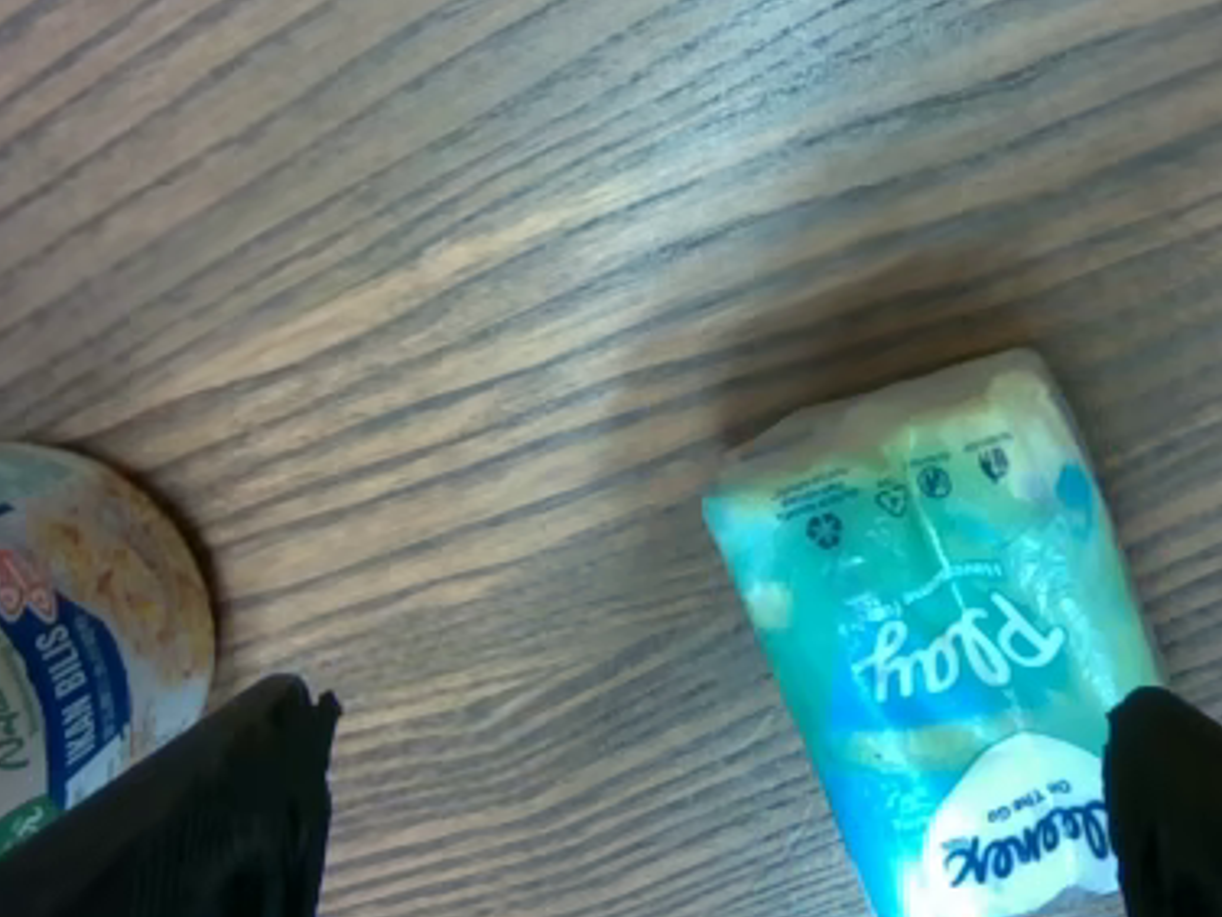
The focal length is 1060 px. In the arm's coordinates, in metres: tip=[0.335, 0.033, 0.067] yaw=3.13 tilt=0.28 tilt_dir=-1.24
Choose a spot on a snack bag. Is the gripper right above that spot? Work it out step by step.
Snack bag: pixel (908, 515)
Spot straight below the gripper: (778, 556)
Error right in the image: about 0.017 m
Error up in the image: about 0.006 m
Image right, in the arm's axes = (cos(yaw), sin(yaw)) = (cos(3.13), sin(3.13)) = (-1.000, 0.012)
Image up, in the arm's axes = (-sin(yaw), cos(yaw)) = (-0.012, -1.000)
Move = error right * image right + error up * image up = 0.017 * (-1.000, 0.012) + 0.006 * (-0.012, -1.000) = (-0.017, -0.006) m
New position = tip + move = (0.335, 0.033) + (-0.017, -0.006) = (0.318, 0.027) m
Distance to move = sqrt((-0.017)^2 + (-0.006)^2) = 0.018 m
Lined up (within 0.02 m)? 0.018 < 0.02, so yes
